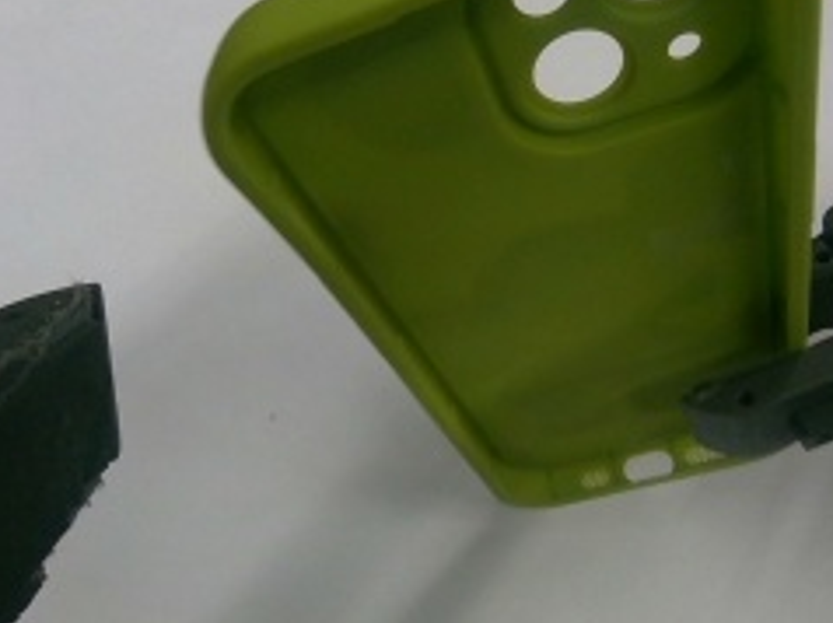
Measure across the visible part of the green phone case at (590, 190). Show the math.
Real size ≈ 8.4 cm
Edges: (336, 297), (817, 96)
Size in pixels = √((817 − 336)² + (297 − 96)²) = 521 px
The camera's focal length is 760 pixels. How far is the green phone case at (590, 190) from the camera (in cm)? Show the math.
Distance from the camera = focal length × real size ÷ size in pixels = 760 × 8.4 ÷ 521 = 12.3 cm
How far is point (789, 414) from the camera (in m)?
0.14
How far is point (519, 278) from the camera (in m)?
0.14
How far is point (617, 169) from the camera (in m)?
0.13
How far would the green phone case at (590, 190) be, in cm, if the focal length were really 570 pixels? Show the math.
Distance from the camera = focal length × real size ÷ size in pixels = 570 × 8.4 ÷ 521 = 9.2 cm
